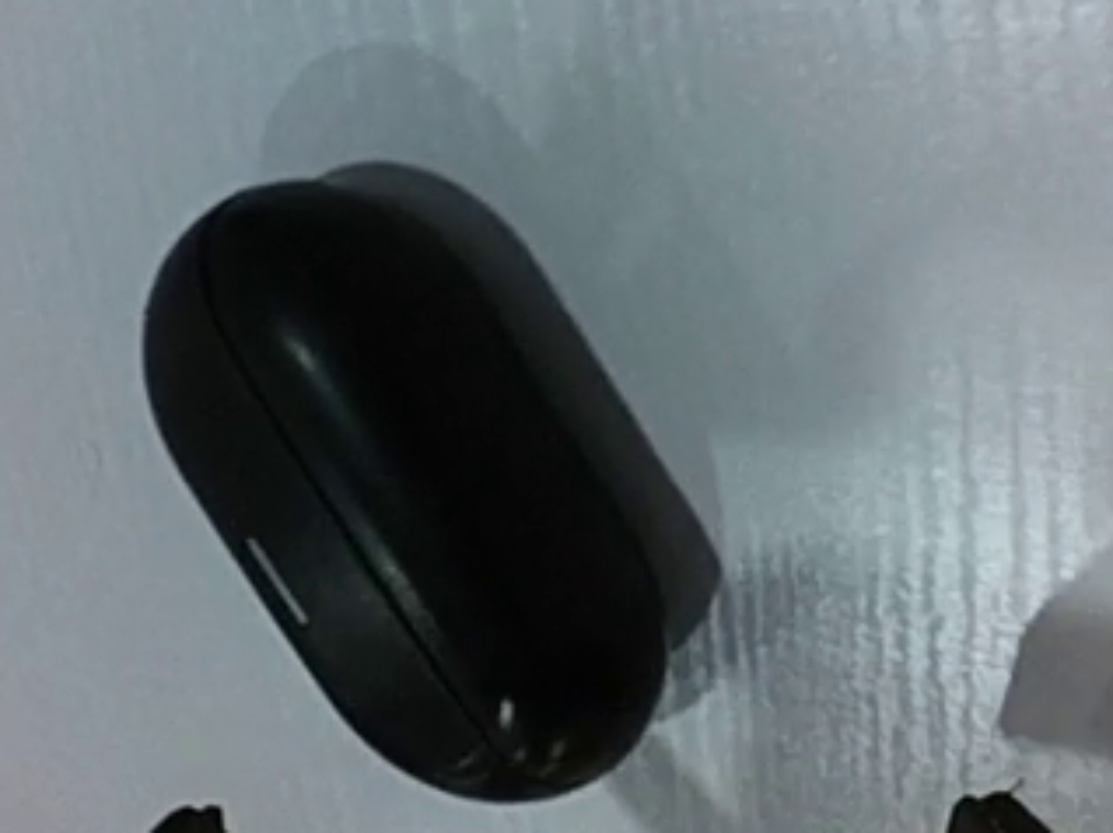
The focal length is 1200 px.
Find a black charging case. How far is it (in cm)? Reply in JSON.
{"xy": [418, 467], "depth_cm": 10.0}
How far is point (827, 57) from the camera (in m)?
0.094
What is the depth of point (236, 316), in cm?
10.4
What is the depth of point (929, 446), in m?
0.100
